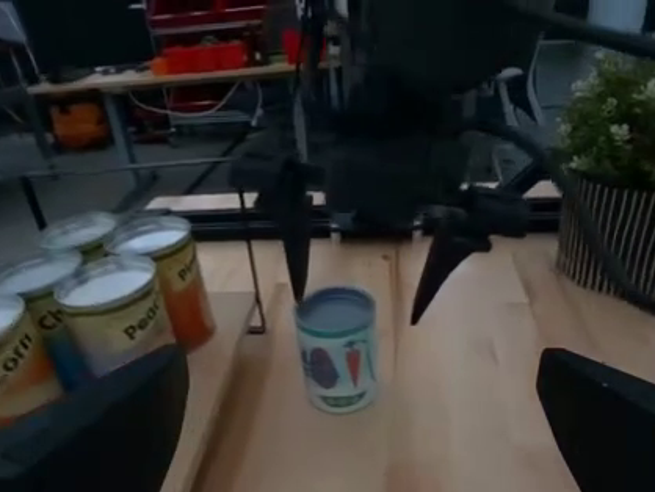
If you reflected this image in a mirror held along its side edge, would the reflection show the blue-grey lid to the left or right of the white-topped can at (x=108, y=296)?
left
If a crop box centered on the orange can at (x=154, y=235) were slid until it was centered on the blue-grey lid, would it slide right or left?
right
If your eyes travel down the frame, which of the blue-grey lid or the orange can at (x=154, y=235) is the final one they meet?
the blue-grey lid
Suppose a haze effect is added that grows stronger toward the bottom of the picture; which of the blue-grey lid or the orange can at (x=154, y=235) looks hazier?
the blue-grey lid
